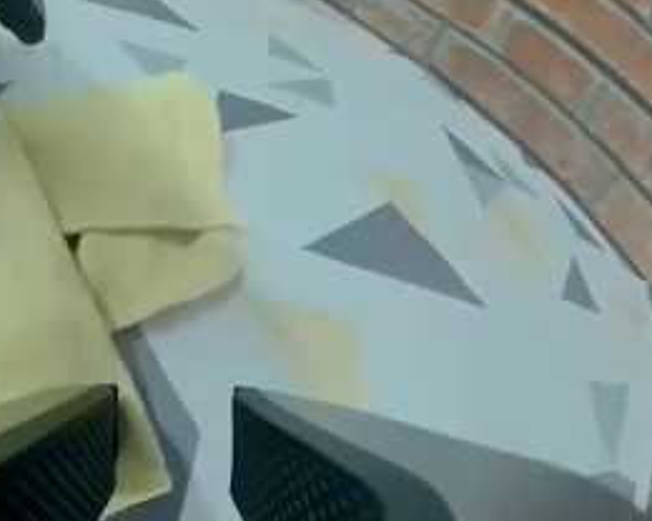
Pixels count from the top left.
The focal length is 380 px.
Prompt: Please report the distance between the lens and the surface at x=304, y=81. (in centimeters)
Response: 29.4 centimeters, roughly.

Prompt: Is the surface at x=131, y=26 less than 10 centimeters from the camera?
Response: no

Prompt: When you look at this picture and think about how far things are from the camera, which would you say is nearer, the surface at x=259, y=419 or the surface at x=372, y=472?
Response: the surface at x=372, y=472

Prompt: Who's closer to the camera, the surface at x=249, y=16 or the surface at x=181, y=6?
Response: The surface at x=181, y=6 is the nearer one.

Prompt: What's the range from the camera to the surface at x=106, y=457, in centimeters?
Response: Somewhere near 9.1 centimeters.

